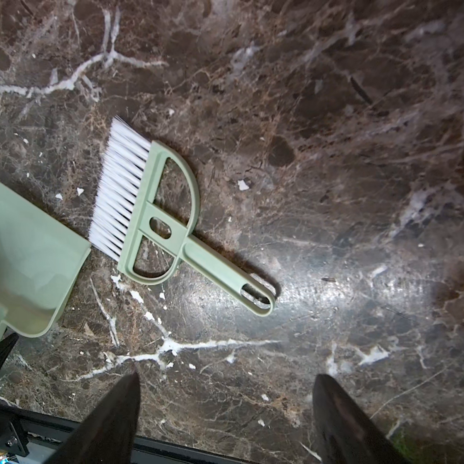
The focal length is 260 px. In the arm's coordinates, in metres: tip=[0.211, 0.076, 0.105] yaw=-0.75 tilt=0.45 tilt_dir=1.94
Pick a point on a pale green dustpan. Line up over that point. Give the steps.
Pale green dustpan: at (19, 256)
Spot straight below the gripper: (277, 280)
Gap right in the image ≈ -0.266 m
Gap up in the image ≈ -0.015 m (measured parallel to the ground, though from here the point appears above the landing spot)
Image right, in the arm's axes = (cos(yaw), sin(yaw)) = (cos(-0.75), sin(-0.75)) = (0.732, -0.682)
Image up, in the arm's axes = (-sin(yaw), cos(yaw)) = (0.682, 0.732)
Move = gap right × image right + gap up × image up = -0.266 × (0.732, -0.682) + (-0.015) × (0.682, 0.732) = (-0.205, 0.170) m
Target = tip + move = (0.211, 0.076) + (-0.205, 0.170) = (0.006, 0.246) m
Distance to move = √((-0.205)² + 0.170²) = 0.266 m
Lined up before moving (within 0.02 m)? 0.266 ≥ 0.02, so no
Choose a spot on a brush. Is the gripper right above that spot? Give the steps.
Brush: at (128, 215)
Spot straight below the gripper: (277, 280)
Gap right in the image ≈ -0.123 m
Gap up in the image ≈ 0.035 m
Image right, in the arm's axes = (cos(yaw), sin(yaw)) = (cos(-0.75), sin(-0.75)) = (0.732, -0.682)
Image up, in the arm's axes = (-sin(yaw), cos(yaw)) = (0.682, 0.732)
Move = gap right × image right + gap up × image up = -0.123 × (0.732, -0.682) + 0.035 × (0.682, 0.732) = (-0.066, 0.110) m
Target = tip + move = (0.211, 0.076) + (-0.066, 0.110) = (0.145, 0.186) m
Distance to move = √((-0.066)² + 0.110²) = 0.128 m
Lined up (within 0.02 m)? 0.128 ≥ 0.02, so no
